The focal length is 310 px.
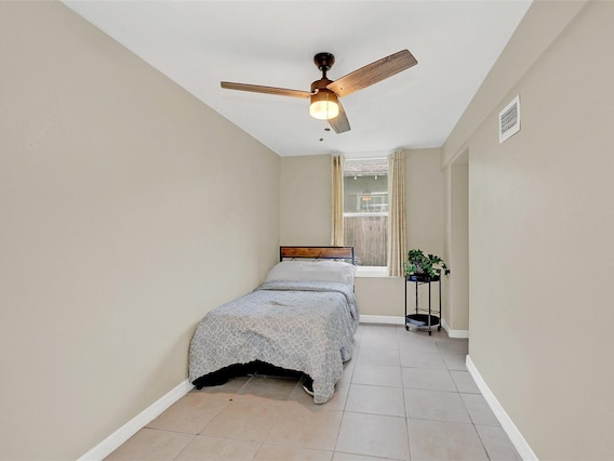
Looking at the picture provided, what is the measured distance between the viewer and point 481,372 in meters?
2.61

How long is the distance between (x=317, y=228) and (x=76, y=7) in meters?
3.61

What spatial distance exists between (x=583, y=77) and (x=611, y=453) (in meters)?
1.44

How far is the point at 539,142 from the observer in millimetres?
1589

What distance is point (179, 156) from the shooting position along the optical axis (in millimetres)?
2584

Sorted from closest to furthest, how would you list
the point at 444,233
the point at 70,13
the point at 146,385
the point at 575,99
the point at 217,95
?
the point at 575,99 < the point at 70,13 < the point at 146,385 < the point at 217,95 < the point at 444,233

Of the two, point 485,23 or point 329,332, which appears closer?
point 485,23

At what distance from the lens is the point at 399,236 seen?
14.7 ft

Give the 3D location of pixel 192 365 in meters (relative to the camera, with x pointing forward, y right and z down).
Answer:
(2.69, -0.95, 1.13)

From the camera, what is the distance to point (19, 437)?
1502 mm

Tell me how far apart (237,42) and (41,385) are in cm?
215

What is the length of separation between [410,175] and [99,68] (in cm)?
379

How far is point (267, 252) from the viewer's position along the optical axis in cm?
445

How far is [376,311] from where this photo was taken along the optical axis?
4.60m

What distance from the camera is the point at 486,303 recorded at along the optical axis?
243 centimetres

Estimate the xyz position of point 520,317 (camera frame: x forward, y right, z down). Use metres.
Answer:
(1.82, 1.28, 0.52)

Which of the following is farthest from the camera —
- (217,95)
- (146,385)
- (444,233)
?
(444,233)

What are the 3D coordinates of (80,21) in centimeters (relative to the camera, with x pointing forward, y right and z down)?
(179, -125, -116)

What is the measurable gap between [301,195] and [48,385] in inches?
148

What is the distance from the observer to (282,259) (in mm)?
4907

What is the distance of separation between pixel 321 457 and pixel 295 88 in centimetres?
262

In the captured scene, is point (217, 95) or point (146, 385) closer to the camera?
point (146, 385)

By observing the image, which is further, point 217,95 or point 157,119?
point 217,95
